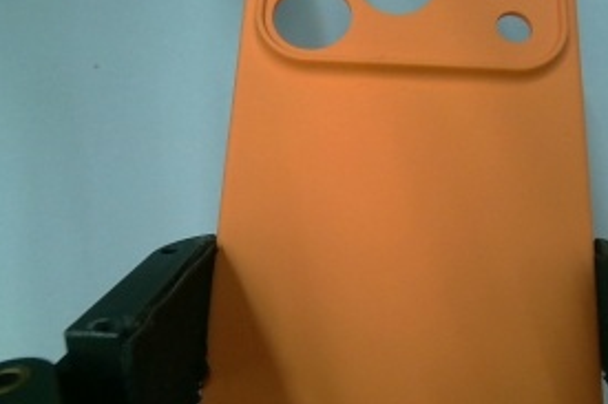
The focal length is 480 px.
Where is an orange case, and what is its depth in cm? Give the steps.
Position in the image: (403, 380)
Edge pixels: (219, 227), (589, 227)
Span in pixels = 589 - 219 = 370 px
True span: about 6.6 cm
Distance from the camera = focal length * true span / span in pixels = 480 * 6.6 / 370 = 8.6 cm
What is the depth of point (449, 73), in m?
0.091
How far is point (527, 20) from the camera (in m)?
0.093
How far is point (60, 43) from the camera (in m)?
0.194
